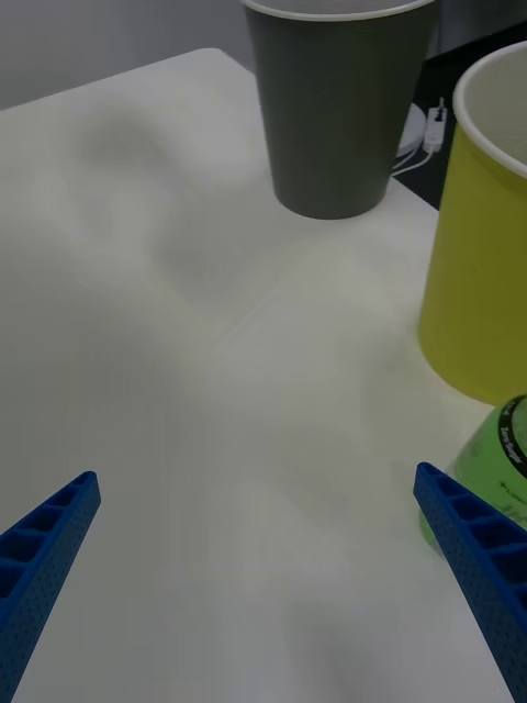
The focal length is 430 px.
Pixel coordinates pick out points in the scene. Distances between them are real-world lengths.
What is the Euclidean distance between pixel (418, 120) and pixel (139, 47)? Around 1.237 m.
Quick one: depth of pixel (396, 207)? Around 0.569 m.
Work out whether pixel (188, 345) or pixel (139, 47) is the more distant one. Pixel (139, 47).
